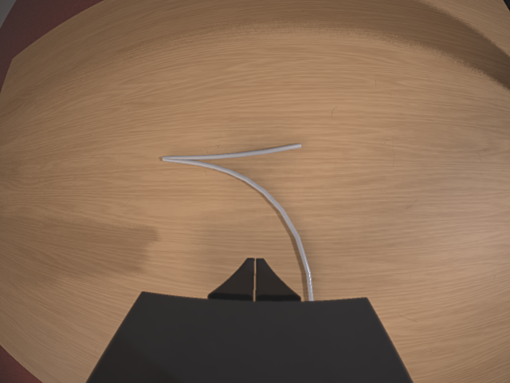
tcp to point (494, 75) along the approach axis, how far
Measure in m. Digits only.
0.097

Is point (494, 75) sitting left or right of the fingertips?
right

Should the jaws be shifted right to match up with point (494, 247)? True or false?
true

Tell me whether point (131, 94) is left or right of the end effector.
left

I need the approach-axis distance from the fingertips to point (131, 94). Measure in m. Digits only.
0.155

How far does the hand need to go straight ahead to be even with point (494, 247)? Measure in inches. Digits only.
1.2

